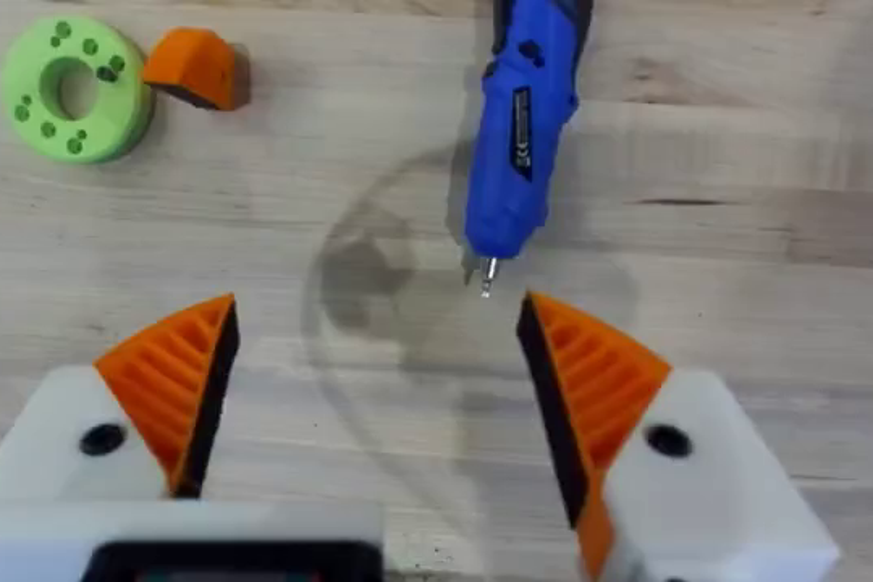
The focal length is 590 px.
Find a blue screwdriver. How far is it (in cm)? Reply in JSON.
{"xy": [531, 105], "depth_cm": 32.4}
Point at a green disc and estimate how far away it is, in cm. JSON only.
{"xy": [67, 42], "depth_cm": 35.8}
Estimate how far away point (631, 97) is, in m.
0.36
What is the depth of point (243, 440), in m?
0.41
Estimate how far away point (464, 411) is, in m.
0.40
